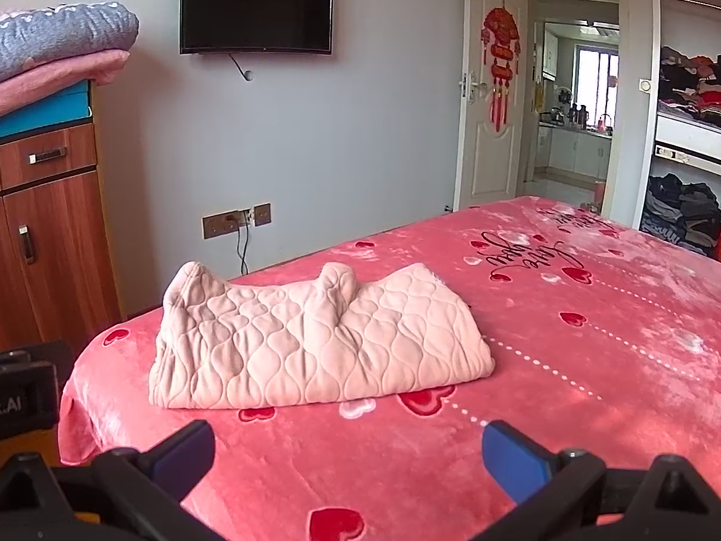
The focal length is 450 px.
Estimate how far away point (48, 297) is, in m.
0.994
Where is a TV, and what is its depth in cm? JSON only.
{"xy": [241, 1], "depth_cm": 121.9}
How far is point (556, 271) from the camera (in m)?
0.904
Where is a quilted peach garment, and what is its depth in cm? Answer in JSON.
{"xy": [331, 337], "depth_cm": 54.3}
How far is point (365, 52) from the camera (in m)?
1.777
